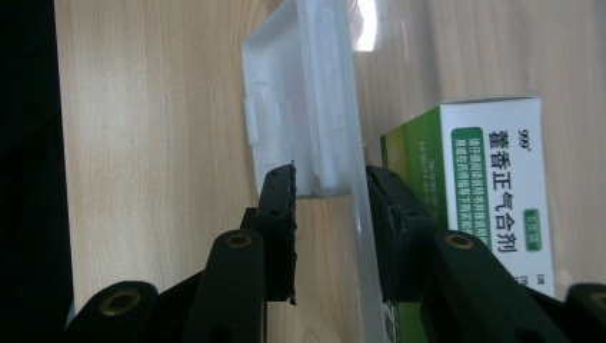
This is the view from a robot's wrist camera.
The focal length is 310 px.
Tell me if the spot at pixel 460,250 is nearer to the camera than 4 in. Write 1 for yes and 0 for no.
1

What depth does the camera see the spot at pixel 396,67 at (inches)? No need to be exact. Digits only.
7

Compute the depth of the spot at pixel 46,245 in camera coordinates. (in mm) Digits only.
234

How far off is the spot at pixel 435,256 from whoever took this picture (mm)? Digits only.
66

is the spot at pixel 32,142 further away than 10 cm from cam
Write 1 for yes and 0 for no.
1

